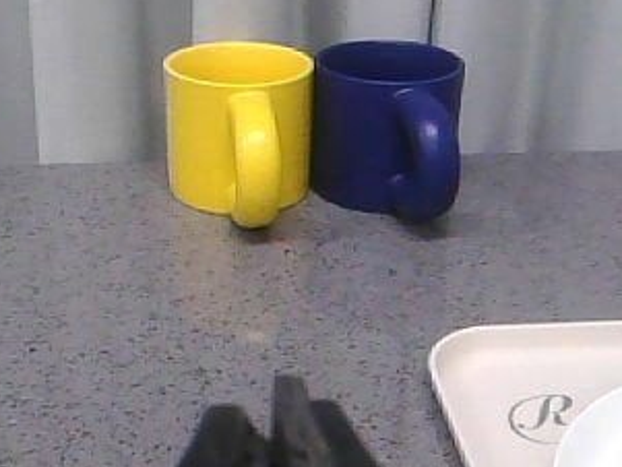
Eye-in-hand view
> Looking at the yellow mug seen at [238, 94], how wide is it?
approx. 3.3 inches
> need distance the blue mug seen at [385, 156] to the yellow mug seen at [238, 94]
approx. 3.7 inches
> depth from camera for the blue mug seen at [385, 156]
approx. 23.1 inches
